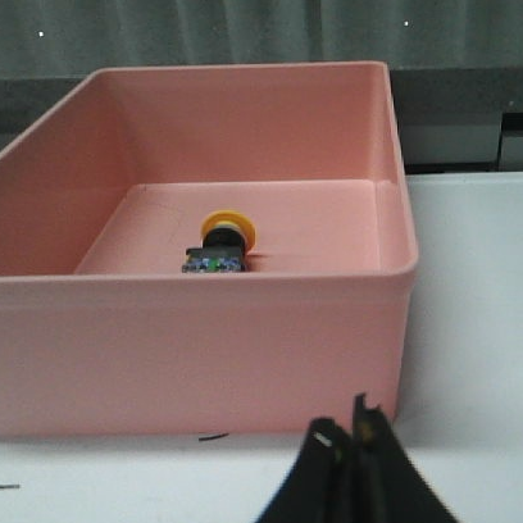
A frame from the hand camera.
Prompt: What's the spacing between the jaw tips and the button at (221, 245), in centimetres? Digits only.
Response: 32.4

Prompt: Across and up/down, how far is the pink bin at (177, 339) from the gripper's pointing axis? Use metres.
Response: left by 0.076, down by 0.048

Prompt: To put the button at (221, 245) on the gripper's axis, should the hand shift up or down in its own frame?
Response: down

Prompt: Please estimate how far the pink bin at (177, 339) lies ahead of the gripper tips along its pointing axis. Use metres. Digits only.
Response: 0.159

